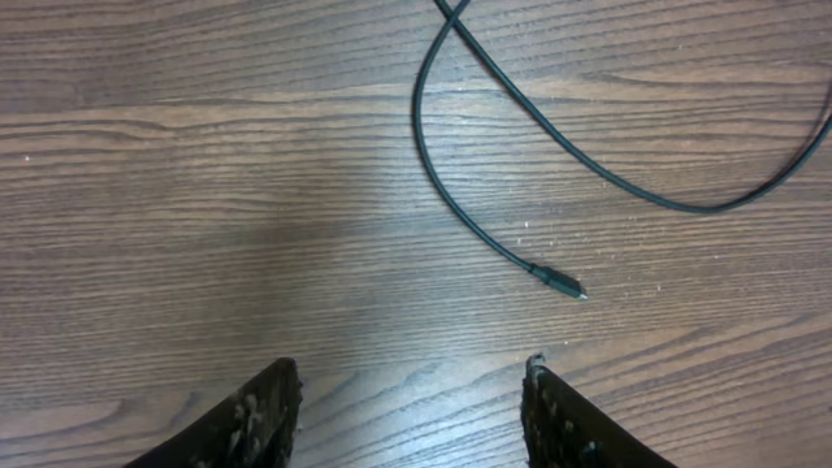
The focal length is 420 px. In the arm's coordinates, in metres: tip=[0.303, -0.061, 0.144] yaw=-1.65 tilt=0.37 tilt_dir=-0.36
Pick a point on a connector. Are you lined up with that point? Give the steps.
Connector: at (555, 280)
Spot straight below the gripper: (387, 266)
Gap right in the picture ≈ 0.102 m
Gap up in the picture ≈ -0.009 m
Picture right, in the arm's axes = (cos(yaw), sin(yaw)) = (cos(-1.65), sin(-1.65)) = (-0.079, -0.997)
Picture up, in the arm's axes = (-sin(yaw), cos(yaw)) = (0.997, -0.079)
Move = gap right * picture right + gap up * picture up = 0.102 * (-0.079, -0.997) + (-0.009) * (0.997, -0.079) = (-0.017, -0.101) m
Target = tip + move = (0.303, -0.061) + (-0.017, -0.101) = (0.286, -0.162) m
Distance to move = sqrt((-0.017)^2 + (-0.101)^2) = 0.102 m
Lined up (within 0.02 m)? 0.102 >= 0.02, so no
